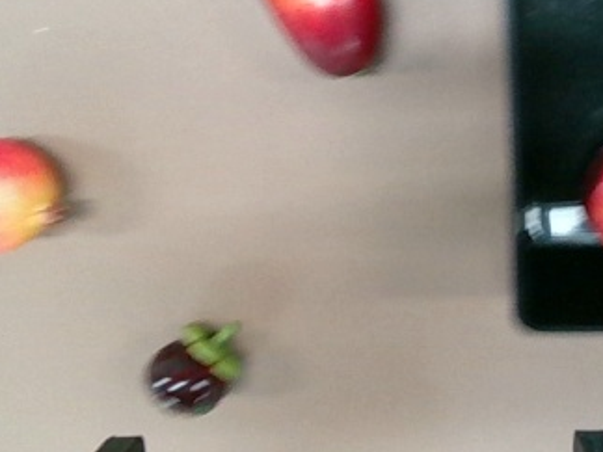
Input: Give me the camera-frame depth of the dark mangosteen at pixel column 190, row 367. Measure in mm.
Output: Roughly 551mm.
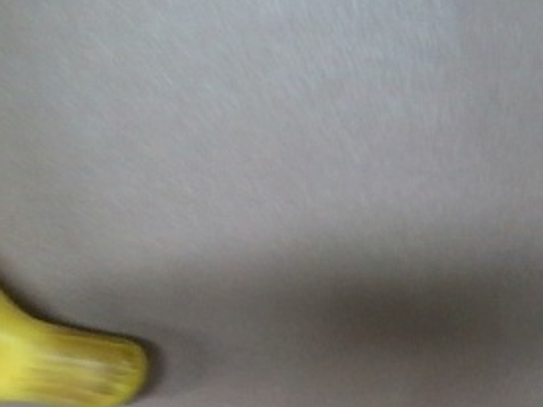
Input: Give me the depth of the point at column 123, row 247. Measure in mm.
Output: Roughly 176mm.
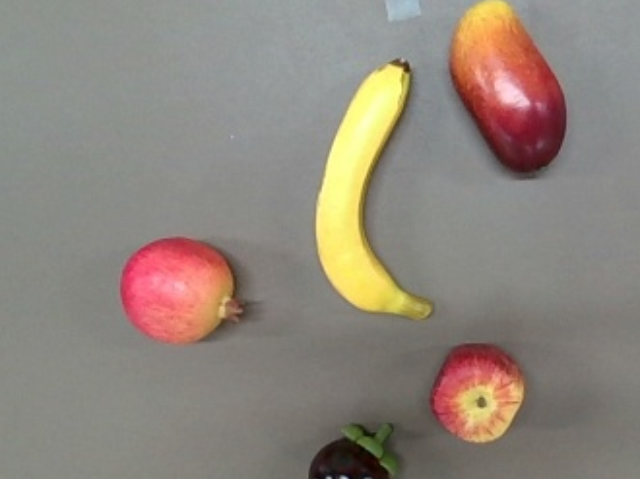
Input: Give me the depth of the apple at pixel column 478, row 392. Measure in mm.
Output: Roughly 514mm.
